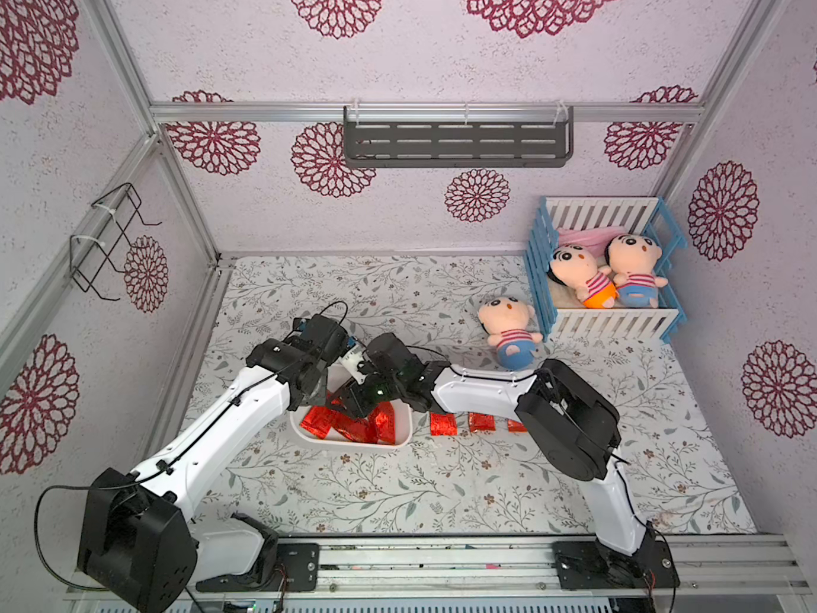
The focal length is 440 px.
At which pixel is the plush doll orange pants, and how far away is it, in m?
(575, 265), 1.028 m
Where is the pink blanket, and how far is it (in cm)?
(598, 240), 112.2 cm
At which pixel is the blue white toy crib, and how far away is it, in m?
(598, 268), 1.047 m
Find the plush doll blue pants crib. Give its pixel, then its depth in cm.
(635, 258), 101.7 cm
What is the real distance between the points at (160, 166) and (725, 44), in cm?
122.4
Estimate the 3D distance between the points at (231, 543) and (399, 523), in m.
0.327
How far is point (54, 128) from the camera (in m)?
0.712
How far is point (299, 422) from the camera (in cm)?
83.7
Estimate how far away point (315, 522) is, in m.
0.805
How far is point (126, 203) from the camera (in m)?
0.853
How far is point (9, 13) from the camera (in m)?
0.631
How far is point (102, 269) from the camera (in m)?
0.774
